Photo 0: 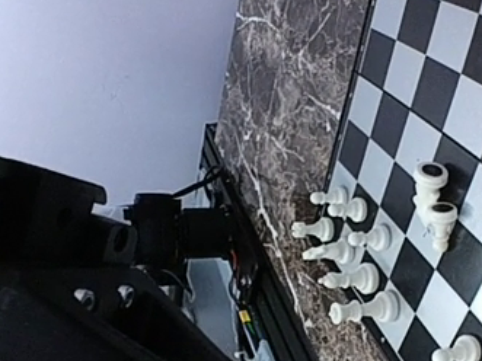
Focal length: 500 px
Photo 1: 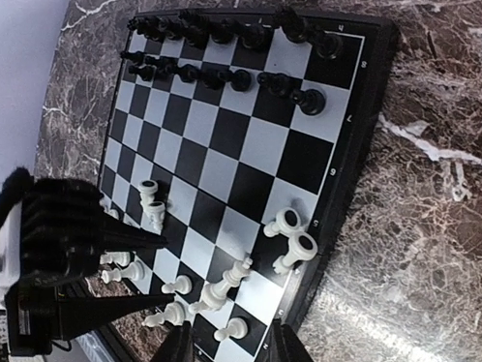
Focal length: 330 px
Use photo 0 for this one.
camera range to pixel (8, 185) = 11.5 cm
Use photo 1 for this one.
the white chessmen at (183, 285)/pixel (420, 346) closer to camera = Pixel (420, 346)
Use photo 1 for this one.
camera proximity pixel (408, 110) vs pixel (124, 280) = Pixel (408, 110)
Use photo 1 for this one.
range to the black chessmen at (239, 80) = 21.6 cm
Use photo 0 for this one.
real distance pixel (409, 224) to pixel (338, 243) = 6.8 cm
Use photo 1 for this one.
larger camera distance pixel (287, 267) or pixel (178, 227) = Pixel (178, 227)
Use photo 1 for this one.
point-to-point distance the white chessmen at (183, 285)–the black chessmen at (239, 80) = 16.2 cm
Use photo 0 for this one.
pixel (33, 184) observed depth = 12.2 cm
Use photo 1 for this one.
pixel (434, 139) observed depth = 16.0 cm
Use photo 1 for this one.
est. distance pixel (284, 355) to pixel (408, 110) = 15.0 cm
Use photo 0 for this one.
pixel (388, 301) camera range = 27.4 cm
